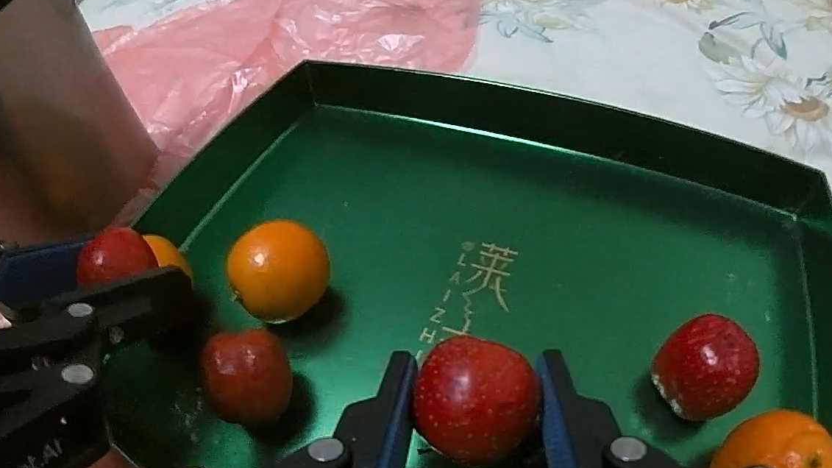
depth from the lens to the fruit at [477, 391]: 9 centimetres
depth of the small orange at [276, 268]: 14 centimetres
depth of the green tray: 19 centimetres
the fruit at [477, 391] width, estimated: 3 centimetres
